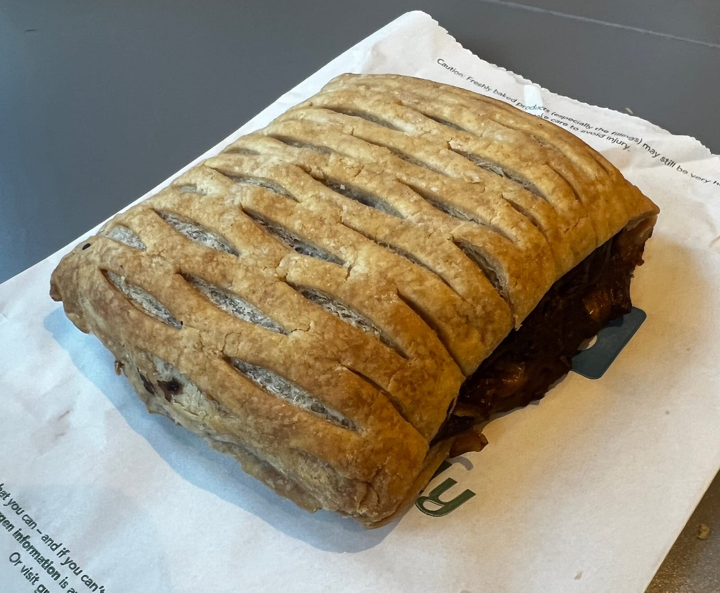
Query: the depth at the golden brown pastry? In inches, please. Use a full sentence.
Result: As far as I can tell, the golden brown pastry is 7.5in from the camera.
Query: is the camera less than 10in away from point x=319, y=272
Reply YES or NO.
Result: YES
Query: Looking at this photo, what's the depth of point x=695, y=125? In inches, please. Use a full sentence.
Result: The range from the camera to point x=695, y=125 is 11.1in.
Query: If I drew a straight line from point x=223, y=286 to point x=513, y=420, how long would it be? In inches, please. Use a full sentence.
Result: A string stretched from point x=223, y=286 to point x=513, y=420 would measure 2.8in.
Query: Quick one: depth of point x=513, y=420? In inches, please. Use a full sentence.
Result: The z-distance from the camera to point x=513, y=420 is 8.3in.
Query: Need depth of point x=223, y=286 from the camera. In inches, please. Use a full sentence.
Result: The distance from the camera to point x=223, y=286 is 7.7in.
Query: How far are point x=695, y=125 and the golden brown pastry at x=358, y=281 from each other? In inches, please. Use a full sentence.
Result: The direct distance between point x=695, y=125 and the golden brown pastry at x=358, y=281 works out to 5.6in.
